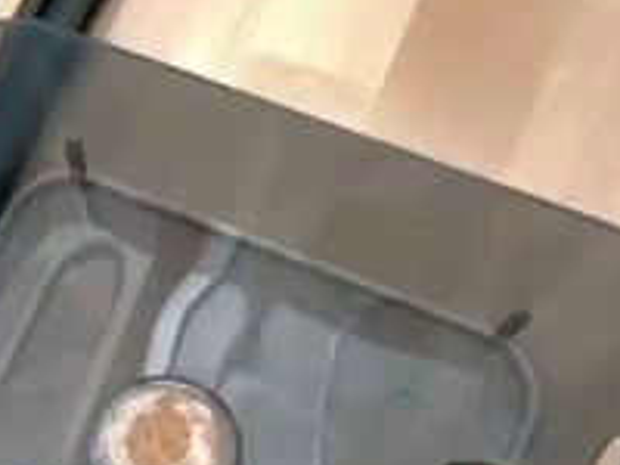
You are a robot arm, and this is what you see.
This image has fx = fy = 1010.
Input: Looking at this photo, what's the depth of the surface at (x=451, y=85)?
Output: 35.2 centimeters
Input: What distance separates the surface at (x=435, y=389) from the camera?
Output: 31.7 centimeters
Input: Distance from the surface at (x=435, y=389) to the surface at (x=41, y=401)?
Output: 12.1 centimeters
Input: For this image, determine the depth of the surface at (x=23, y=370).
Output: 30.5 centimeters
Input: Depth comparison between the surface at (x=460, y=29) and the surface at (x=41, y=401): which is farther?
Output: The surface at (x=460, y=29)
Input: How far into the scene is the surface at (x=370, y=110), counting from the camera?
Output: 34.6 centimeters
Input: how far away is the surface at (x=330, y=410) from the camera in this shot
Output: 31.2 centimeters
